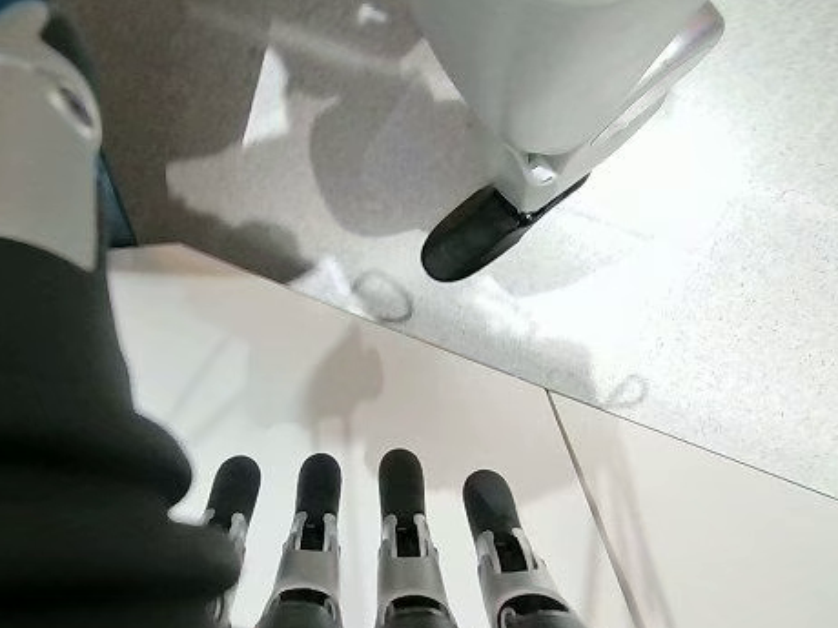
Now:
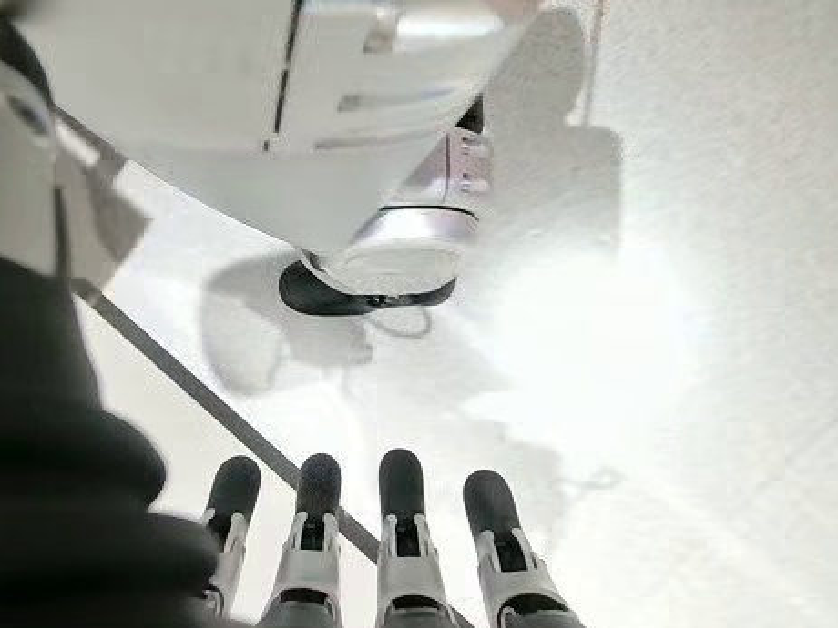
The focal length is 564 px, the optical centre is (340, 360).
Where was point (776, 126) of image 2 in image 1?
out of view
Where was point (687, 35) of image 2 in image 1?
out of view
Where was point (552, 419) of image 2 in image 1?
[743, 205]
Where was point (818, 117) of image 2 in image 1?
out of view
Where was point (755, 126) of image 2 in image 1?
out of view
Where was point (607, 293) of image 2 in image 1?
[766, 43]
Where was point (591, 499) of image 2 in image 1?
[810, 275]
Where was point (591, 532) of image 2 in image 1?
[819, 310]
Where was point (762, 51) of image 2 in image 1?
out of view
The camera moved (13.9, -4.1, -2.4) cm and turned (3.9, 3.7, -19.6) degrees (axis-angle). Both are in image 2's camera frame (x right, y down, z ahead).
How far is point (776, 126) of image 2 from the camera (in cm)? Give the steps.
Match in image 1: out of view, so can't triangulate
Depth by eye ≈ 54.7 cm
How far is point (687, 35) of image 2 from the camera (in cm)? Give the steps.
Match in image 1: out of view, so can't triangulate
Depth by eye ≈ 55.3 cm
